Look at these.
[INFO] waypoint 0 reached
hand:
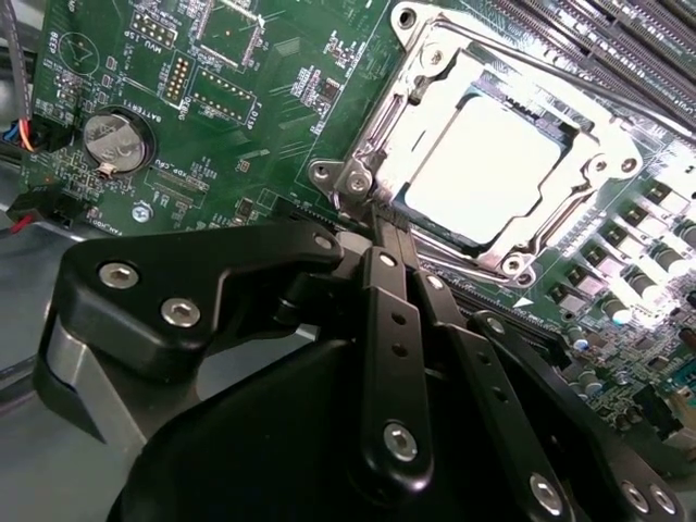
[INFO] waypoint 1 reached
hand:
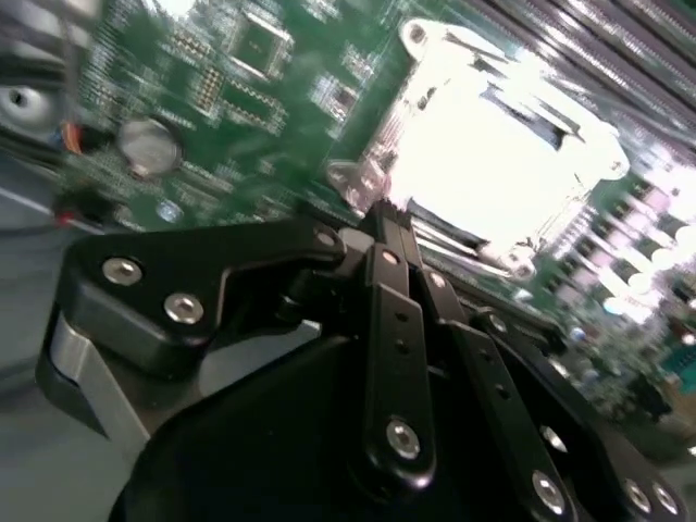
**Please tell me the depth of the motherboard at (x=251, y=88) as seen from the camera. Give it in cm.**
15.2

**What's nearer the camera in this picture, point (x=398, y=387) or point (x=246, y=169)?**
point (x=398, y=387)

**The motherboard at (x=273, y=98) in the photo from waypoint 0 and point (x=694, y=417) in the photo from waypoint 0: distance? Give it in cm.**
23.5

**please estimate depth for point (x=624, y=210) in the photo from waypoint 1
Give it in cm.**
17.7

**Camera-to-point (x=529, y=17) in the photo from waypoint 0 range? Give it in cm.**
12.6

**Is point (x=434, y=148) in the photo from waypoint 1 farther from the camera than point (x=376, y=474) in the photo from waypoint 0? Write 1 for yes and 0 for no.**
1

